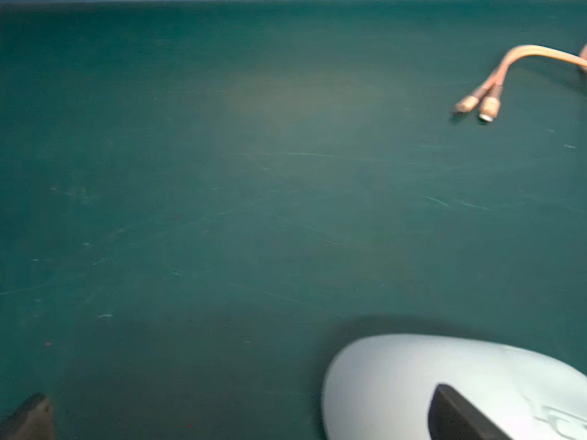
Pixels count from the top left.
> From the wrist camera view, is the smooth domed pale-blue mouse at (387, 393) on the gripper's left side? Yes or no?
no
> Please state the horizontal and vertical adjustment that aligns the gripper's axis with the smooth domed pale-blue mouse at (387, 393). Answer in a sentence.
The in-plane displacement from the gripper axis to the smooth domed pale-blue mouse at (387, 393) amounts to 0.055 m to the right and 0.039 m down.
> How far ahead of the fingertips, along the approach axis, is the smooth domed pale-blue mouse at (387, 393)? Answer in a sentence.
In the pointing direction, the distance still to close between the jaws and the smooth domed pale-blue mouse at (387, 393) is 0.029 m.
